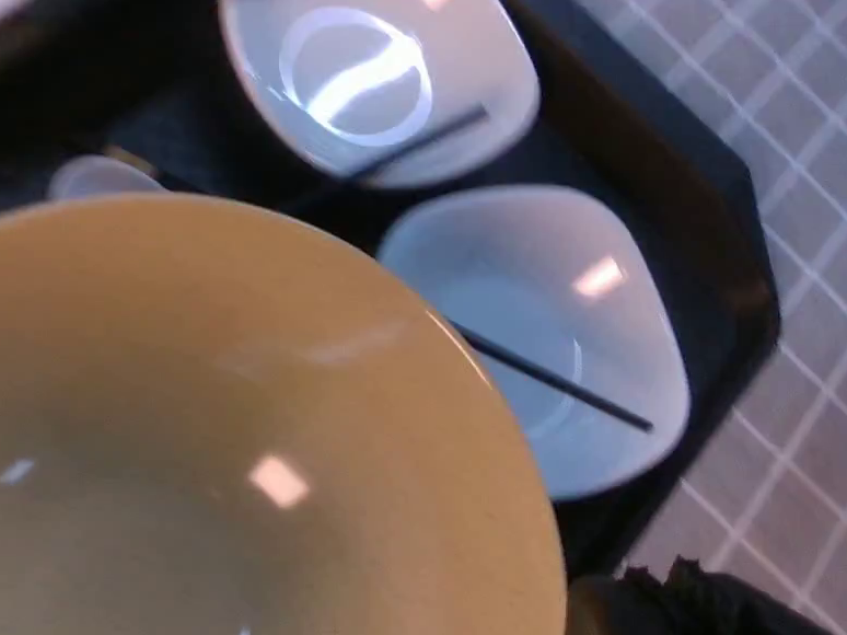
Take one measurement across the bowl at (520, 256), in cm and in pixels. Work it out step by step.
Real span ≈ 13.3 cm
Edges: (465, 192), (660, 459)
Span in the image = √((660 - 465)² + (459 - 192)²) = 331 px
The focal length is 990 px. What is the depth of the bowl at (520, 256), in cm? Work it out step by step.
Depth = focal length × real span / span in the image = 990 × 13.3 / 331 = 39.8 cm
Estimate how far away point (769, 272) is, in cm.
44.3
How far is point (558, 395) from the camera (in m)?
0.396
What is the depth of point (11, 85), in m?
0.362
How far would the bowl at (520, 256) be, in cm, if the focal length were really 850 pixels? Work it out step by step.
Depth = focal length × real span / span in the image = 850 × 13.3 / 331 = 34.2 cm
